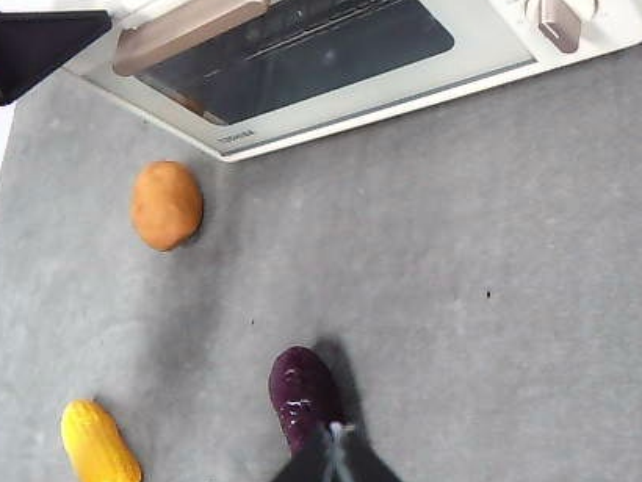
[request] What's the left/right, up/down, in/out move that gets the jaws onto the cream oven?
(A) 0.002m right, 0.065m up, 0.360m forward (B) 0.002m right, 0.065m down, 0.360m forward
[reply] A
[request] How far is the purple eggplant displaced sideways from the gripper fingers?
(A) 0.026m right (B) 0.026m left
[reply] B
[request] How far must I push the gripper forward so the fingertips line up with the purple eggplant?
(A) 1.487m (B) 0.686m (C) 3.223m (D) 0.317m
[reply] D
